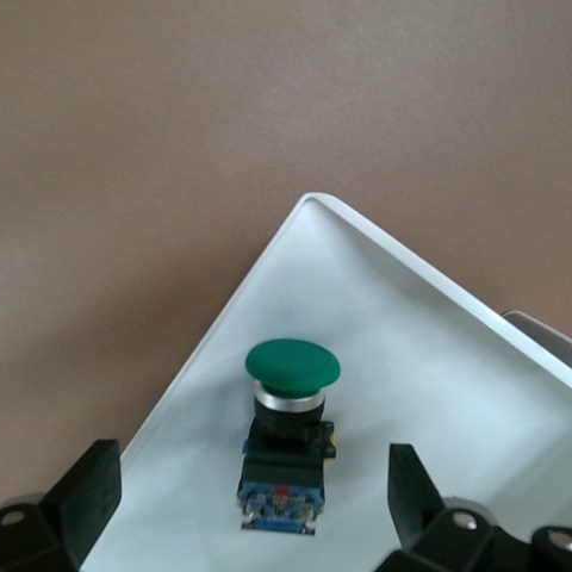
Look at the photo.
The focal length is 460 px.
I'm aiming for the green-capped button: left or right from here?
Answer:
right
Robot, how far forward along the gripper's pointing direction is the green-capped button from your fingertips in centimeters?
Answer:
3.3 cm
